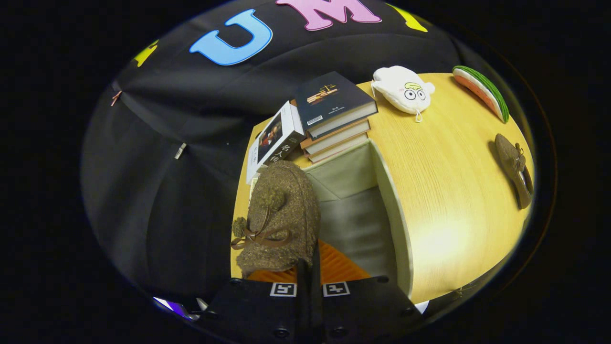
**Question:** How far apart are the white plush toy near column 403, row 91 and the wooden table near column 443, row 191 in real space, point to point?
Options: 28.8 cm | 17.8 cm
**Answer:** 28.8 cm

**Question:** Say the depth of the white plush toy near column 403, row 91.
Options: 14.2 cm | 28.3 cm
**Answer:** 28.3 cm

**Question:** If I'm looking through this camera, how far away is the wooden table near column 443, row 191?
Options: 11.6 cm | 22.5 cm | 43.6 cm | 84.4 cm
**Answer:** 22.5 cm

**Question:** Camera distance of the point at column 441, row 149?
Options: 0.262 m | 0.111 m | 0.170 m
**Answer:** 0.262 m

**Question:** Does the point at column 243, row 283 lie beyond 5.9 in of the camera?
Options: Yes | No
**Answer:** No

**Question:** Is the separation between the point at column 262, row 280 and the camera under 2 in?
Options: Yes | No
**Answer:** No

